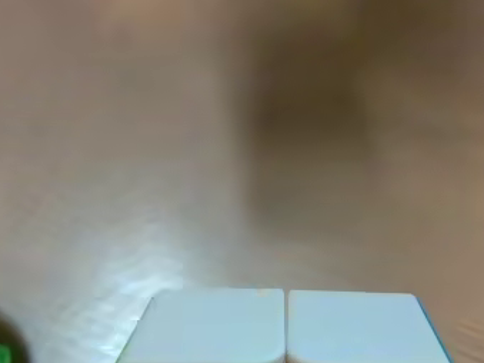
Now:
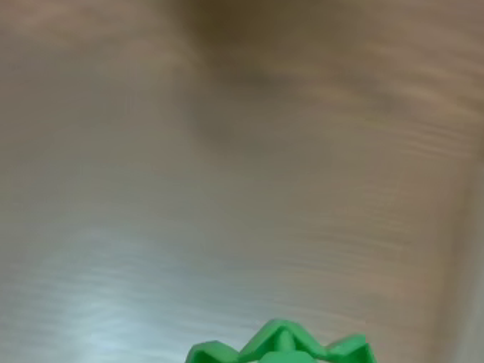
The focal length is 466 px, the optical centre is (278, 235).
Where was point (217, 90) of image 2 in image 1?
[354, 137]
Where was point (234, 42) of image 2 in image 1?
[390, 78]
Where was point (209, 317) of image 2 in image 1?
out of view
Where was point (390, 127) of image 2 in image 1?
out of view
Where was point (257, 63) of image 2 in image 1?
[413, 111]
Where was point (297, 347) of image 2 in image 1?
moved
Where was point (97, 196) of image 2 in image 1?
[174, 243]
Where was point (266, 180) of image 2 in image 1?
[389, 263]
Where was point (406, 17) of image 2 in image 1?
out of view
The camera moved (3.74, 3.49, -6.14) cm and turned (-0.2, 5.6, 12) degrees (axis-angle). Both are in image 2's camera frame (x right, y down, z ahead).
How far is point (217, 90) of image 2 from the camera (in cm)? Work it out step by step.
In image 1: (354, 137)
Lens distortion: small
Without the rotation = (354, 137) rotated by (0.2, -5.6, -12) degrees = (286, 127)
Shift in x = 286 - 217 = 69 px
Pixels from centre = 286 - 278 = 8 px
Depth = (focal length * move right - pixels from centre * move ahead) / shift = (466 * 3.74 - 8 * (-6.14)) / 69 = (1742.84 - (-49.12)) / 69 = 1791.96 / 69 = 26.0 cm
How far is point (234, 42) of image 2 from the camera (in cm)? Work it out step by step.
In image 1: (390, 78)
Lens distortion: small
Without the rotation = (390, 78) rotated by (0.2, -5.6, -12) degrees = (309, 64)
Shift in x = 309 - 234 = 75 px
Pixels from centre = 309 - 278 = 31 px
Depth = (focal length * move right - pixels from centre * move ahead) / shift = (466 * 3.74 - 31 * (-6.14)) / 75 = (1742.84 - (-190.34)) / 75 = 1933.18 / 75 = 25.8 cm
